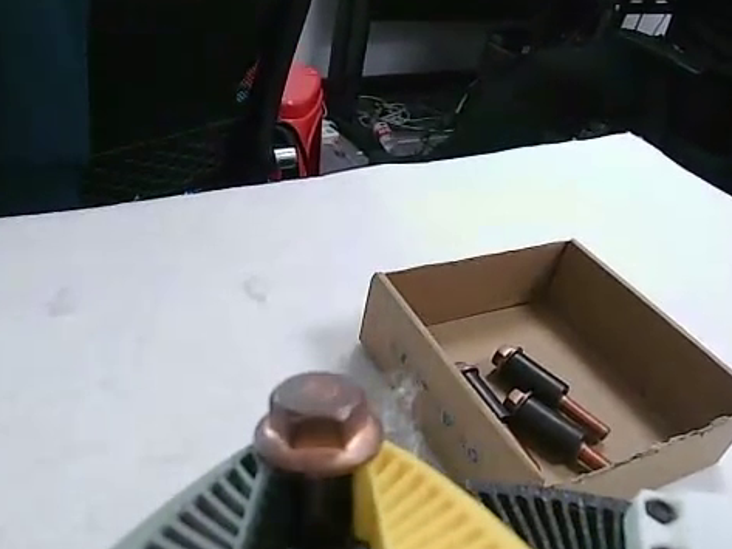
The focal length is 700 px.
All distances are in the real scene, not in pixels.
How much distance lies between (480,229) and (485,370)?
0.586ft

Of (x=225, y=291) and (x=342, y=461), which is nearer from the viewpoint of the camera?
(x=342, y=461)

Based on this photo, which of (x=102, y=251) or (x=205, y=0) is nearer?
(x=102, y=251)

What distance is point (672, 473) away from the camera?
0.406 meters

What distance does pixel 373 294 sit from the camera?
0.453 meters

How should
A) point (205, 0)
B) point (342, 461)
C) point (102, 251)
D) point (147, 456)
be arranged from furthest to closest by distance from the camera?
point (205, 0) → point (102, 251) → point (147, 456) → point (342, 461)

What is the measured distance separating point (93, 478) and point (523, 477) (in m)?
0.218

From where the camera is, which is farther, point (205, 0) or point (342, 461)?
point (205, 0)

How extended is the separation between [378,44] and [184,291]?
2220 mm

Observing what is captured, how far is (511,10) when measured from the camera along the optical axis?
2605 mm

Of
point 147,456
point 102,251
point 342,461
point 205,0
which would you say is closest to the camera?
point 342,461

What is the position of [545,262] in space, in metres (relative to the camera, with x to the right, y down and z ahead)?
(0.133, -0.009, 0.521)

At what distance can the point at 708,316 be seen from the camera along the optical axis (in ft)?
1.867

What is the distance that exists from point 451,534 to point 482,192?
593mm

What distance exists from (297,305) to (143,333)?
0.106 meters

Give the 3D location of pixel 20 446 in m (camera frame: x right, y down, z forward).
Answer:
(-0.182, 0.091, 0.364)

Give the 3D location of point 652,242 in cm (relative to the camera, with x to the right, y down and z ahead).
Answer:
(26.3, -3.0, 64.8)

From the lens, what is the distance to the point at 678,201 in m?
0.726

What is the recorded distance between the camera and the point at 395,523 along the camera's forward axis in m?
0.101

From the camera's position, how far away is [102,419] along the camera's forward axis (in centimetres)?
38.4

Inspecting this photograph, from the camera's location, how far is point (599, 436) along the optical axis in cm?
42.7

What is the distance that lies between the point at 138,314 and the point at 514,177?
414 millimetres

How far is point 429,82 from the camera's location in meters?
2.687
